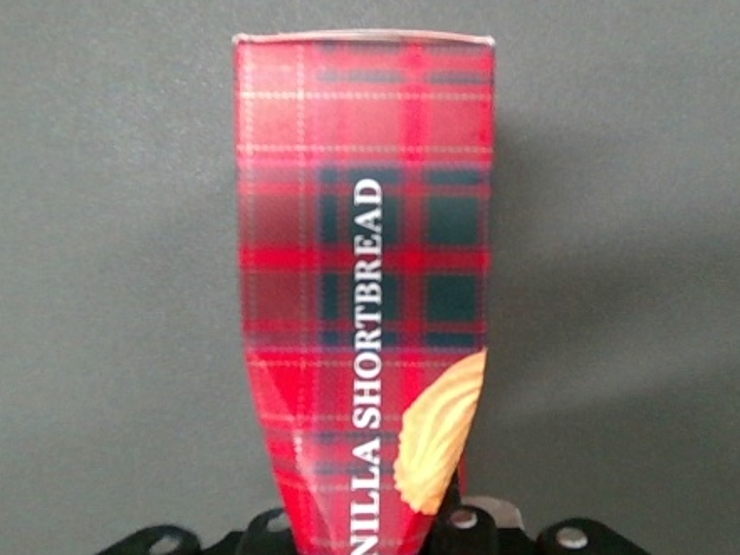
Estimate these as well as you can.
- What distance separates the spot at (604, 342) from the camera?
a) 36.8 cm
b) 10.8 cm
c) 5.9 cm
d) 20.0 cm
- d) 20.0 cm
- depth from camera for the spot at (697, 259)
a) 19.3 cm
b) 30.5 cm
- a) 19.3 cm
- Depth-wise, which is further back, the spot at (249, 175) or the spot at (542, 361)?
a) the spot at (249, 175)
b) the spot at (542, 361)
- b) the spot at (542, 361)
